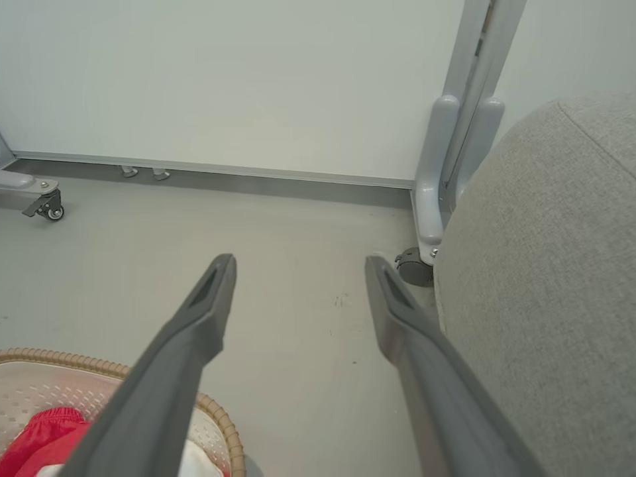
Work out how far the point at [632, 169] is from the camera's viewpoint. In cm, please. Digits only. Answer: 19.1
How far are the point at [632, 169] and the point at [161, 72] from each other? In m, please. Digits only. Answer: 0.630
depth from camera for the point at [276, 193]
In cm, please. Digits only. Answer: 71.8
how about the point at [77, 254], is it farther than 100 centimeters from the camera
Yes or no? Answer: no
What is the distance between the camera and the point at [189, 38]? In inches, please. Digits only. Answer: 19.9
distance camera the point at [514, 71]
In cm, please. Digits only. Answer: 49.4
